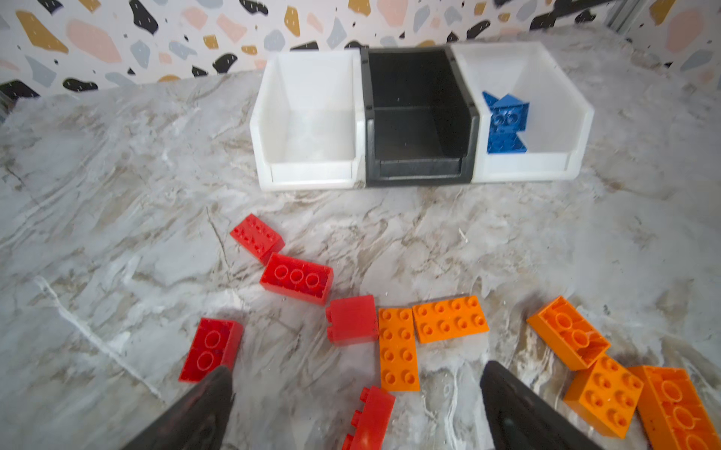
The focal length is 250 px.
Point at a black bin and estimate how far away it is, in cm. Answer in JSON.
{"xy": [421, 113], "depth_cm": 38.7}
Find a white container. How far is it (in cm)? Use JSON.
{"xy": [309, 116], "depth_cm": 38.9}
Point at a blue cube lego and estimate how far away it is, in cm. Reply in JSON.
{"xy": [509, 110], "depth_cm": 33.8}
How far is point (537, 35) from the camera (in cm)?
50.9
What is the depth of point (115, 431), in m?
0.203
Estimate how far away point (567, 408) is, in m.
0.206
